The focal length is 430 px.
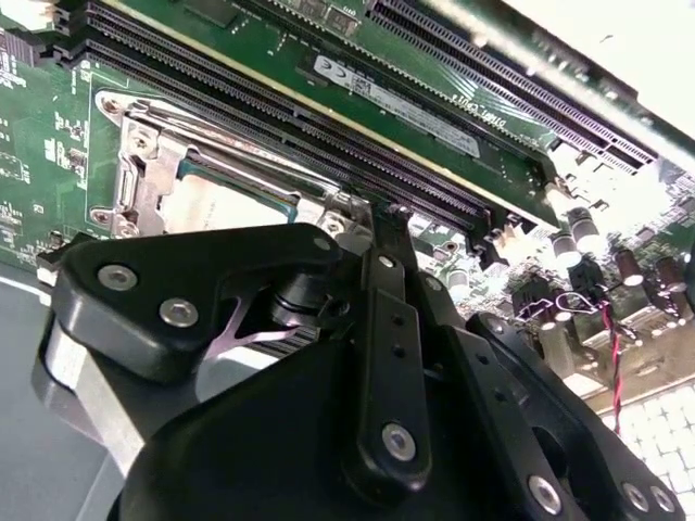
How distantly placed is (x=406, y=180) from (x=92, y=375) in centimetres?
10.6

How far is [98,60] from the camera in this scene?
0.121m

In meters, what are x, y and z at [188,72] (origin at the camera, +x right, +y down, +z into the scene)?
(-0.045, -0.053, 0.122)

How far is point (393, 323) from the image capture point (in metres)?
0.090

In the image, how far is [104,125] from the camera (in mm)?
142

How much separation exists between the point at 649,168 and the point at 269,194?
0.402 ft

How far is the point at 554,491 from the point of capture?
0.066 meters

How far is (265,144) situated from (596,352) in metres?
0.153

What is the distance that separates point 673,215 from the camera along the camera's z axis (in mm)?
142

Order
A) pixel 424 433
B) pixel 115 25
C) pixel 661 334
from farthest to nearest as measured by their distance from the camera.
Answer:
pixel 661 334 > pixel 115 25 > pixel 424 433

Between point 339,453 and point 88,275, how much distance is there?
0.166ft

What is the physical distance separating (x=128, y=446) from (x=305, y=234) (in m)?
0.068

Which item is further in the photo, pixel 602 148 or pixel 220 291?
pixel 602 148

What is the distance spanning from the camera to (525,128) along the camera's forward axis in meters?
0.126

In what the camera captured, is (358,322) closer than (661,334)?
Yes

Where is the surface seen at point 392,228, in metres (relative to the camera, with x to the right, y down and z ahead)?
(0.016, -0.010, 0.147)

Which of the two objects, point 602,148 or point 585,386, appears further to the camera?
point 585,386

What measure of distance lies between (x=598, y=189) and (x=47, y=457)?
231 mm

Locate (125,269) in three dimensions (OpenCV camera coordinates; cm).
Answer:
(-4.0, 0.2, 7.7)

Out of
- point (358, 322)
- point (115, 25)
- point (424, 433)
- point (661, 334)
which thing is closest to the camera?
point (424, 433)

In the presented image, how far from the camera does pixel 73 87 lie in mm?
133

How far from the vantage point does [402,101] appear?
4.30 inches

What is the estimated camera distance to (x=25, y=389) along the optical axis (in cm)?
18.2
